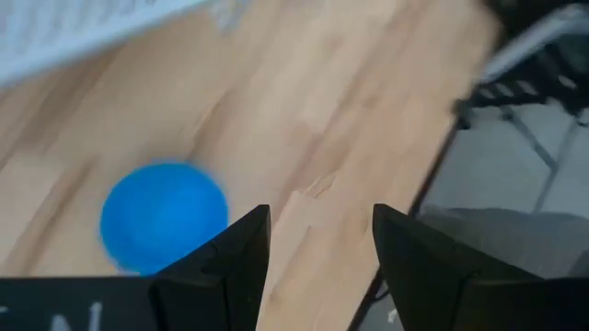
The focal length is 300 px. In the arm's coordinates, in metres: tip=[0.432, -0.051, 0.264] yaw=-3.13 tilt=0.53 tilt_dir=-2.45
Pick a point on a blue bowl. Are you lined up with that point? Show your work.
Blue bowl: pixel (164, 210)
Spot straight below the gripper: (212, 180)
Error right in the picture ≈ -0.053 m
Error up in the picture ≈ -0.032 m
Picture right, in the arm's axes = (cos(yaw), sin(yaw)) = (cos(-3.13), sin(-3.13)) = (-1.000, -0.012)
Picture up, in the arm's axes = (-sin(yaw), cos(yaw)) = (0.012, -1.000)
Move = error right × picture right + error up × picture up = -0.053 × (-1.000, -0.012) + (-0.032) × (0.012, -1.000) = (0.053, 0.033) m
Target = tip + move = (0.432, -0.051) + (0.053, 0.033) = (0.485, -0.018) m
Distance to move = √(0.053² + 0.033²) = 0.062 m
Lined up (within 0.02 m)? 0.062 ≥ 0.02, so no
